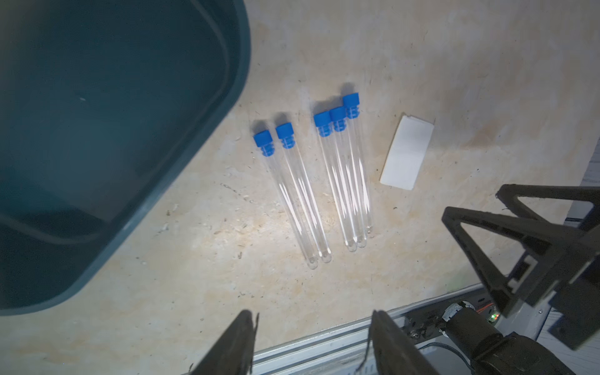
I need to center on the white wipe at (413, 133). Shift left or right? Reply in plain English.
The answer is right.
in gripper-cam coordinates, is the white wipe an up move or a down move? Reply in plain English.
Up, in the camera frame.
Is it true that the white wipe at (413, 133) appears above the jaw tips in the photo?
Yes.
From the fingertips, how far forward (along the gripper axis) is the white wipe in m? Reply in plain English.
Estimated 0.187 metres.
